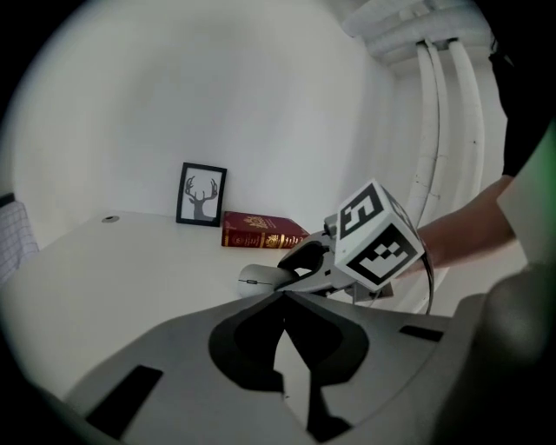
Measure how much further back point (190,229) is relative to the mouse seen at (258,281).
6.6 inches

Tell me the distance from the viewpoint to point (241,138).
15.6 inches

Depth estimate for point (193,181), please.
14.9 inches

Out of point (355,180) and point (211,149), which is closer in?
point (211,149)

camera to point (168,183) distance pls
14.4 inches

